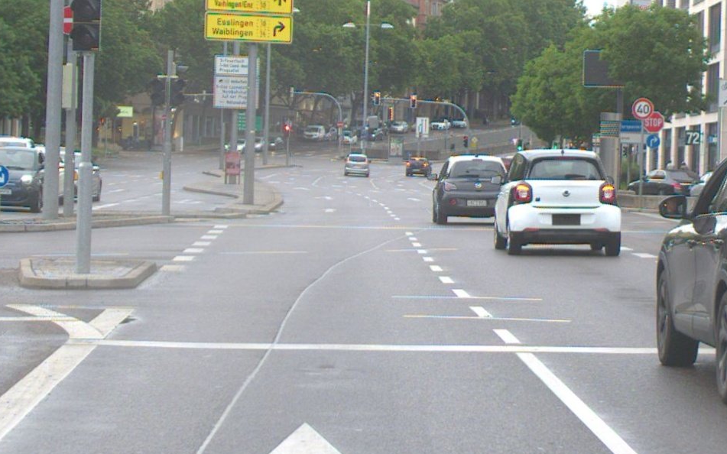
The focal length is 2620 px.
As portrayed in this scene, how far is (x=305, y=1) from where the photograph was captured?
249 feet

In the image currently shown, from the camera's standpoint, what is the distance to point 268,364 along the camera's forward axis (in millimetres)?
18079

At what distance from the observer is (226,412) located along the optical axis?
1512 cm

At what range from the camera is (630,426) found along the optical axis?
1447cm

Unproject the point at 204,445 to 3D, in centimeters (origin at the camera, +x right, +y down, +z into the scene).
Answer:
(-81, 110, 1329)

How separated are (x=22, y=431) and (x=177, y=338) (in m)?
6.29

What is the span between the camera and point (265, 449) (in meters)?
13.2

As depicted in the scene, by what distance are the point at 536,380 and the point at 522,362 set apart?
1776 mm

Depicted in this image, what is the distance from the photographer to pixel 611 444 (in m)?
13.7

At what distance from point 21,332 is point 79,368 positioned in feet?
10.4

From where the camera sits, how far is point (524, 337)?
20.7m

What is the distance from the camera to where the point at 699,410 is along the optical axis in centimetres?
1546

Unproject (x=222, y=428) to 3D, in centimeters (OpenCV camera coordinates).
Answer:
(-77, 108, 1420)

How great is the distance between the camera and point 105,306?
23.8m

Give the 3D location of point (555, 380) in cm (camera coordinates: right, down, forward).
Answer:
(126, 100, 1722)
